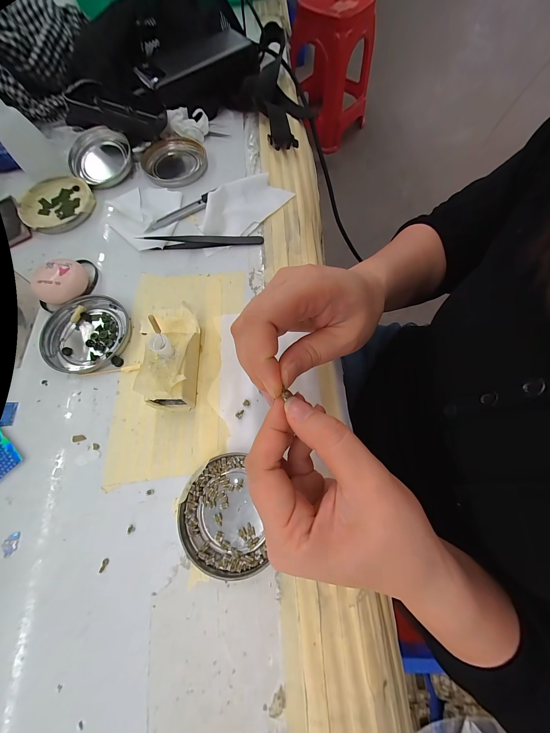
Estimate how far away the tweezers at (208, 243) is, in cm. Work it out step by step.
Edge pixels: (137, 239), (262, 237)
Real size across the view ≈ 13.3 cm
Size in the image = sqrt((262 - 137)^2 + (239 - 237)^2) = 125 px
Focal length ≈ 260 px
Depth = focal length * real size / size in the image = 260 * 13.3 / 125 = 27.7 cm
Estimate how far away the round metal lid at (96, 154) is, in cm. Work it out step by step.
Edge pixels: (67, 158), (133, 158)
Real size across the view ≈ 8.0 cm
Size in the image = 133 - 67 = 66 px
Depth = focal length * real size / size in the image = 260 * 8.0 / 66 = 31.5 cm
